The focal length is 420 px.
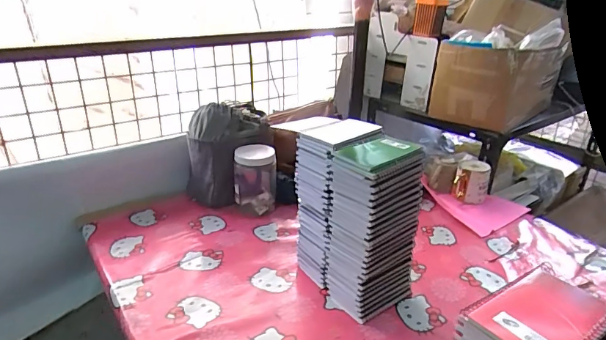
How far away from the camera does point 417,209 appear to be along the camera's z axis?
2.277ft

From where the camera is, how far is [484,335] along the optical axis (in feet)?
1.267

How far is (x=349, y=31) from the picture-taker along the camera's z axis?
4.472 feet

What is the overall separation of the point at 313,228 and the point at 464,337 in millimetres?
395

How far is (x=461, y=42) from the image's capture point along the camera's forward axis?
1.060 m

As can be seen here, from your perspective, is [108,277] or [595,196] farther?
[595,196]

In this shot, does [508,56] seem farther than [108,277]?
Yes

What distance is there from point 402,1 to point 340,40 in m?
0.227

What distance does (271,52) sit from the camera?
1.205 meters

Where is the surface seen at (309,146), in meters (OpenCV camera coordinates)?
(0.011, -0.040, 0.703)

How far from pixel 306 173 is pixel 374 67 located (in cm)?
74.7

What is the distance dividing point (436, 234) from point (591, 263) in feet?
0.990

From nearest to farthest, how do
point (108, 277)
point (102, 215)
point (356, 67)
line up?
1. point (108, 277)
2. point (102, 215)
3. point (356, 67)

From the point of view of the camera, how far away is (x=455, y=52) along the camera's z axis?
1080 millimetres

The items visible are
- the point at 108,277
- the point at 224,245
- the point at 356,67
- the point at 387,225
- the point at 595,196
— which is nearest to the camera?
the point at 387,225

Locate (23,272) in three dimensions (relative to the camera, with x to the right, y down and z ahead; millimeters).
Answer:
(-624, 231, 929)

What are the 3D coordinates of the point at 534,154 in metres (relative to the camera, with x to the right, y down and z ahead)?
(0.917, -0.060, 1.645)

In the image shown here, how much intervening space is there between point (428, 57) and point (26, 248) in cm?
115.2

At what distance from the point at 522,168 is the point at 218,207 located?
1.015 meters

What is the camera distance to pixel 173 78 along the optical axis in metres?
1.064

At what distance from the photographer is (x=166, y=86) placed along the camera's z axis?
1.058 metres

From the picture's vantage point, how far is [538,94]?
1178 mm

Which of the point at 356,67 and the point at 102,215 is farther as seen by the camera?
the point at 356,67
